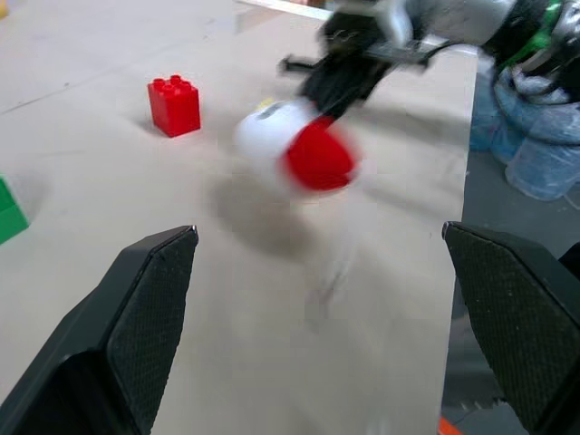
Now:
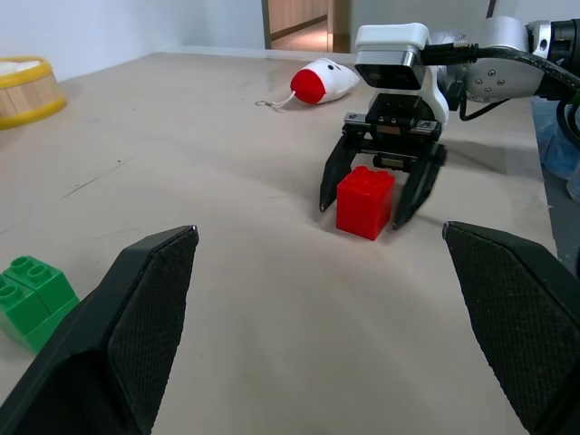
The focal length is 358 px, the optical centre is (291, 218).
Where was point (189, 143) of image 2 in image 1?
[145, 75]
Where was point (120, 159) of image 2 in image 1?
[69, 82]
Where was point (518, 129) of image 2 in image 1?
[459, 104]
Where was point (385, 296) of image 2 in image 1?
[310, 231]
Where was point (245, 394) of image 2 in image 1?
hidden
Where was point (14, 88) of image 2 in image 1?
out of view
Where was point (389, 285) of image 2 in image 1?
[315, 222]
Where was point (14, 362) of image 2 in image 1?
out of view
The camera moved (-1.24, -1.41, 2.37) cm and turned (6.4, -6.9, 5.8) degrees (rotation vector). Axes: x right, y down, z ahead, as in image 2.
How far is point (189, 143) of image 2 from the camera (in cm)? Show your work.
In image 1: (145, 75)
Lens distortion: small
With the camera's turn undone = (145, 75) rotated by (-6.4, 6.9, -5.8) degrees = (187, 136)
Shift in y = 136 - 143 = -7 px, too small to triangulate
Estimated depth ~ 41.1 cm
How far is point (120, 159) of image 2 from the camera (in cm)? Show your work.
In image 1: (69, 82)
Lens distortion: small
With the camera's turn undone = (69, 82) rotated by (-6.4, 6.9, -5.8) degrees = (121, 152)
Shift in y = 152 - 159 = -7 px, too small to triangulate
Estimated depth ~ 39.1 cm
